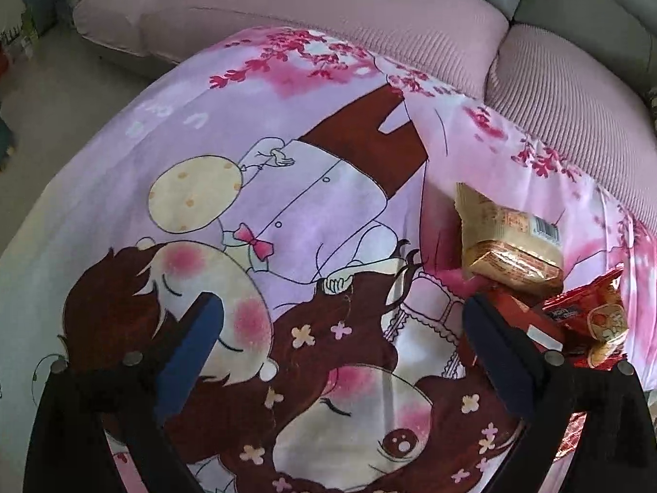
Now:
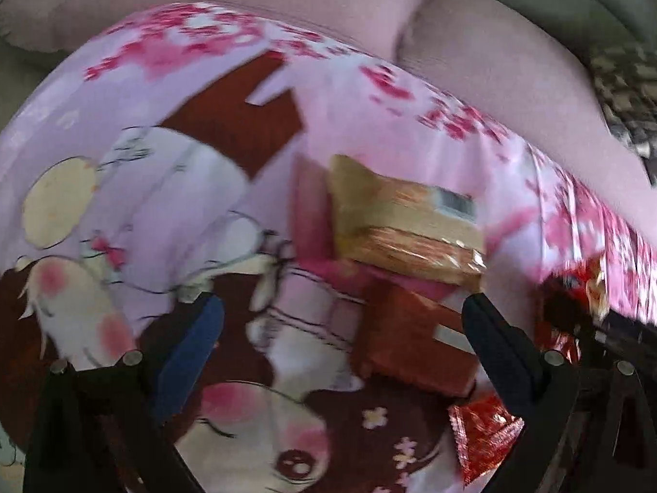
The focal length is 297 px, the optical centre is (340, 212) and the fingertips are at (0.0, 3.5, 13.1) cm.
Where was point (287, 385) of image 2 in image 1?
[405, 370]
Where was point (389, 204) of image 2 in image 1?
[502, 225]
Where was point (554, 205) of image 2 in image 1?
[616, 238]
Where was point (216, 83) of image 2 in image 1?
[345, 108]
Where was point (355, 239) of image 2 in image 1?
[475, 251]
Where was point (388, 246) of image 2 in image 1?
[499, 258]
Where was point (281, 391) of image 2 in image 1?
[400, 375]
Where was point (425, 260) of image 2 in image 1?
[523, 272]
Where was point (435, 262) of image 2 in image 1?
[530, 274]
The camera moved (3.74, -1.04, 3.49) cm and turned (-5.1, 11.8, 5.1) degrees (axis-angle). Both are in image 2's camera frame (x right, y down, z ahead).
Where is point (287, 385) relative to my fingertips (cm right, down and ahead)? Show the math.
Same point in image 1: (405, 370)
Lens distortion: too large to triangulate
Depth ≈ 12.1 cm
Right of the camera ≈ -2.5 cm
Down from the camera ≈ 8.1 cm
Offset = (right, down, depth) - fingertips = (-2.5, 8.1, 12.1) - (0.0, 3.5, 13.1) = (-2.5, 4.6, -1.0) cm
If I closed now, would that point be between the fingertips? no
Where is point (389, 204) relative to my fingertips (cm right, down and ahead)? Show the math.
Same point in image 1: (502, 225)
Lens distortion: too large to triangulate
Depth ≈ 13.2 cm
Right of the camera = (x - centre x) × depth / focal length = (389 - 340) × 13.2 / 297 = 2.2 cm
Down from the camera = (y - centre y) × depth / focal length = (204 - 212) × 13.2 / 297 = -0.4 cm
Offset = (right, down, depth) - fingertips = (2.2, -0.4, 13.2) - (0.0, 3.5, 13.1) = (2.2, -3.9, 0.1) cm
If I closed now, would that point be between the fingertips? no
